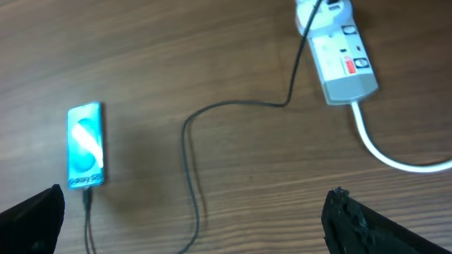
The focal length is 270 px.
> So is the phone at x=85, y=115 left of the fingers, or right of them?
left
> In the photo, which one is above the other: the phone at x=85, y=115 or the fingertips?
the phone at x=85, y=115
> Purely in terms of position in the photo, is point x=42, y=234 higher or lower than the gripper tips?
lower
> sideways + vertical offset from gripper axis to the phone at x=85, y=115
left 19.9 cm, then down 15.0 cm
